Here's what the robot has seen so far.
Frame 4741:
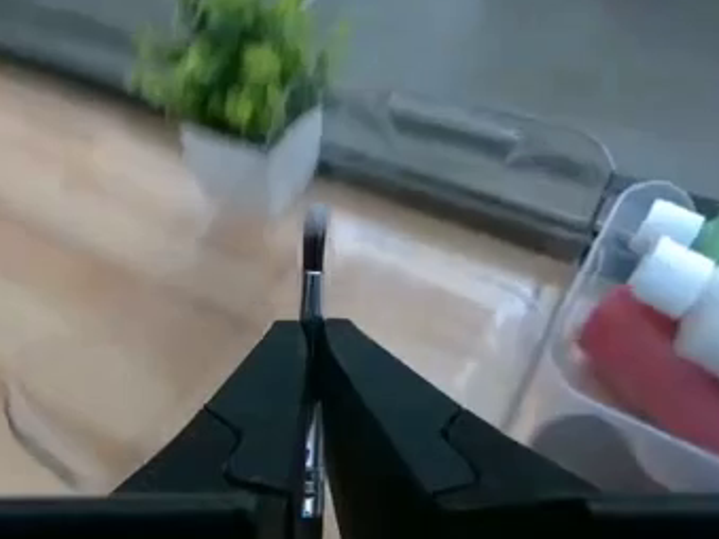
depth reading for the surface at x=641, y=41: 222.1 centimeters
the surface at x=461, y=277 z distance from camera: 42.4 centimeters
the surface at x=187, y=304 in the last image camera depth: 41.0 centimeters
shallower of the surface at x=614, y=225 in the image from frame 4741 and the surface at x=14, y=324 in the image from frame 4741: the surface at x=614, y=225 in the image from frame 4741
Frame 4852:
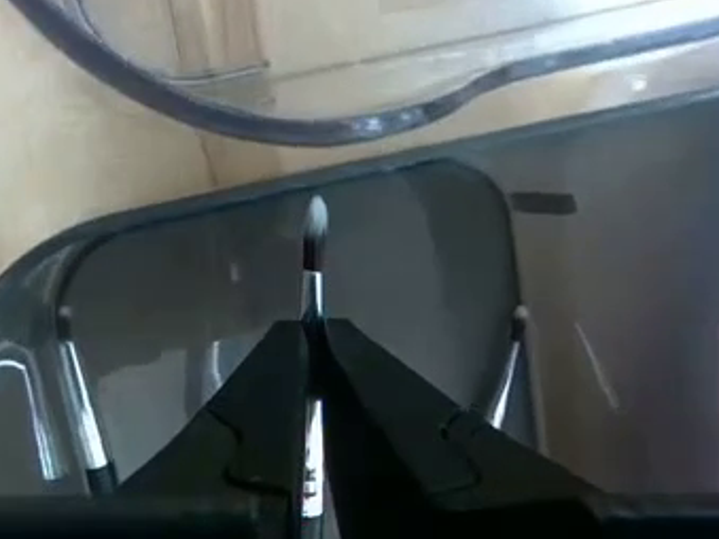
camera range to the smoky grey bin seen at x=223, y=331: 16.8 centimeters
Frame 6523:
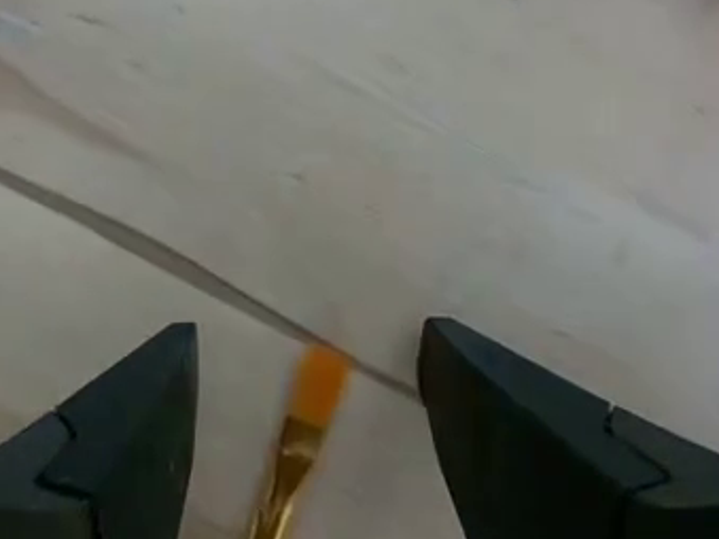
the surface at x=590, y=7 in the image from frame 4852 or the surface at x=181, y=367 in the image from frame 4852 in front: the surface at x=181, y=367 in the image from frame 4852
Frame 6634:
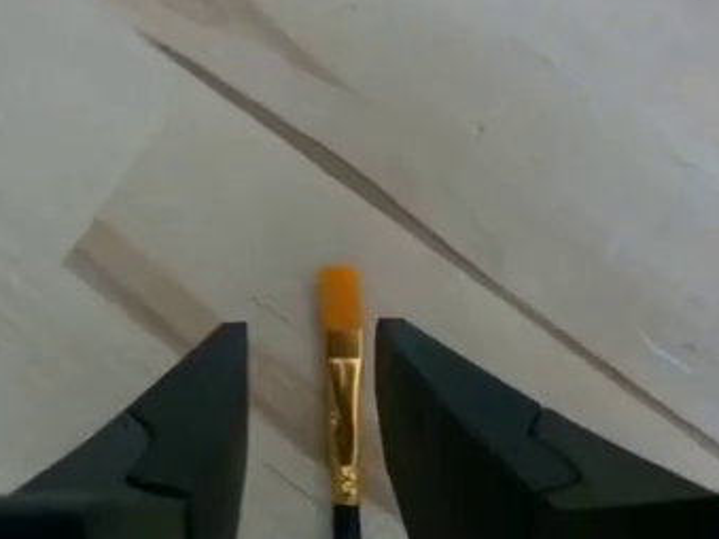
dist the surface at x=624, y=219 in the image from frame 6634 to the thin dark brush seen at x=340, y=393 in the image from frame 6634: 6.1 centimeters
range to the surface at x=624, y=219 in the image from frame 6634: 13.3 centimeters
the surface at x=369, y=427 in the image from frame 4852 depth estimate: 7.6 centimeters
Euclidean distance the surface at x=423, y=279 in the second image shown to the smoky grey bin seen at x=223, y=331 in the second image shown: 5.5 centimeters
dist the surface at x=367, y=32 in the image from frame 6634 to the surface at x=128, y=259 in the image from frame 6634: 6.3 centimeters
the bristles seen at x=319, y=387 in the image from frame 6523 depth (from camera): 11.3 centimeters
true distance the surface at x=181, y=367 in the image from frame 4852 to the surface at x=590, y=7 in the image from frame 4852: 14.5 centimeters
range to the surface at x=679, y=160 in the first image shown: 184.8 centimeters
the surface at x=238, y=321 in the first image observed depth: 40.2 centimeters
